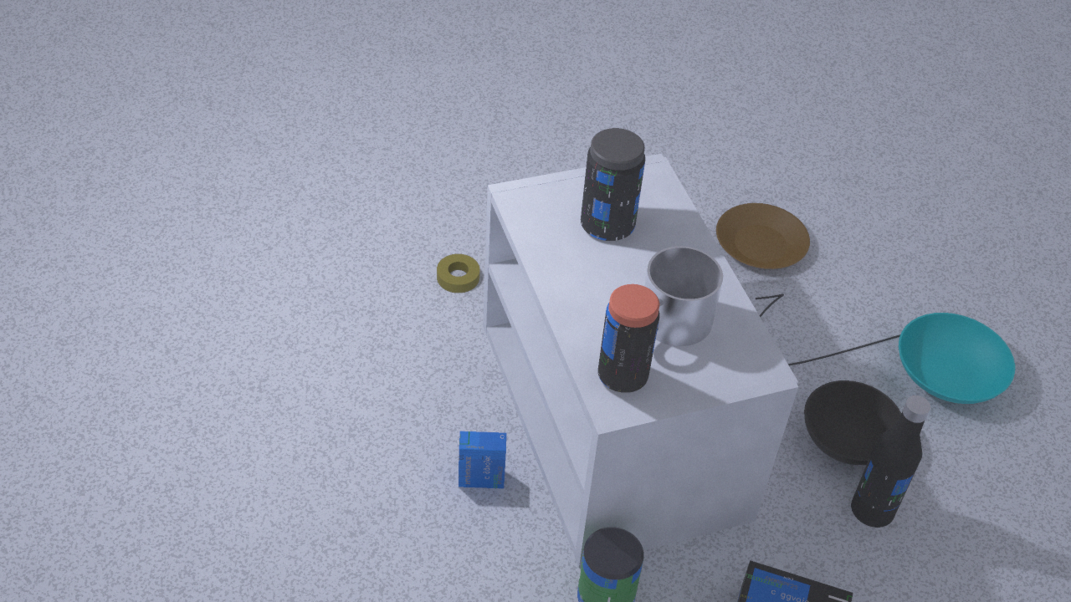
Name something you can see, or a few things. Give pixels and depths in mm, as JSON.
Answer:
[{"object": "bottle", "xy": [891, 466], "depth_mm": 1651}, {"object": "plate", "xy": [762, 236], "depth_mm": 2117}]

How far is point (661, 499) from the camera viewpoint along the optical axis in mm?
1622

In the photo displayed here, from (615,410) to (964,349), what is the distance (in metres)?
0.73

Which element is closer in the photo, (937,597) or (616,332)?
(616,332)

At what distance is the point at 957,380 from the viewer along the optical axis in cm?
192.9

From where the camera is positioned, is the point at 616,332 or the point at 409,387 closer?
the point at 616,332

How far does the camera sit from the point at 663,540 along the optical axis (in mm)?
1703

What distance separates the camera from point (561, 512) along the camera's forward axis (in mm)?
1720

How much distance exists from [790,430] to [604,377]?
0.46 meters

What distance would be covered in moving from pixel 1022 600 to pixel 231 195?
134.1 centimetres

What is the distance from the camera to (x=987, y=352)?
6.395 feet

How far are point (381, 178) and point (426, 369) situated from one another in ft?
1.39

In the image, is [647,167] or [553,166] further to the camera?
[553,166]

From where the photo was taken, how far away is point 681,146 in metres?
2.27

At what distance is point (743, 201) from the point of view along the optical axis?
2.18m

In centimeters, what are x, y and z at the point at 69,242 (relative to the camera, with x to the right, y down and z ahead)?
(-73.4, -9.3, 203.2)

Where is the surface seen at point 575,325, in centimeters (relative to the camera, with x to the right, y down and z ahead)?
(4.9, 3.0, 158.1)

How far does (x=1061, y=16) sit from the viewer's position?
2.60 meters
